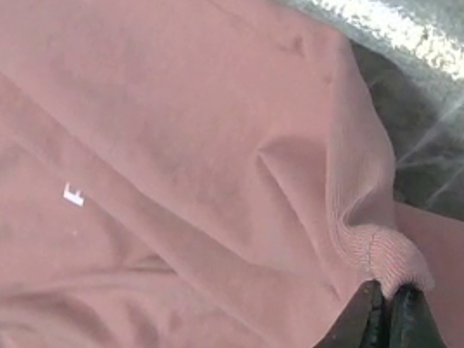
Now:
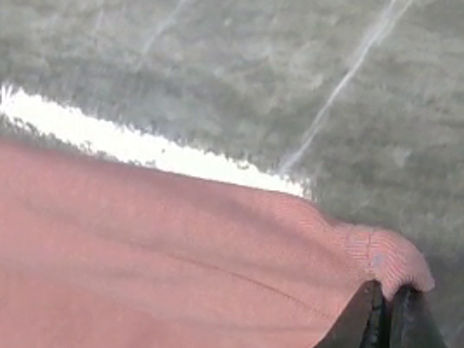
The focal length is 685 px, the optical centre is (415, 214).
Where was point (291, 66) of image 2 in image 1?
out of view
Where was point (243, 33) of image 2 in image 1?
out of view
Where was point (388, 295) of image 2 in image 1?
on the gripper
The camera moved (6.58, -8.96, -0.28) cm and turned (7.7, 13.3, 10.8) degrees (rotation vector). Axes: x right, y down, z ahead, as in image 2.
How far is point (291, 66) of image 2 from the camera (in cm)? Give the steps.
Same point in image 1: out of view, so can't triangulate
Depth by eye ~ 27.7 cm
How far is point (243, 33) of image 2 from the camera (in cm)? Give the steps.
Same point in image 1: out of view, so can't triangulate
Depth by eye ~ 27.8 cm
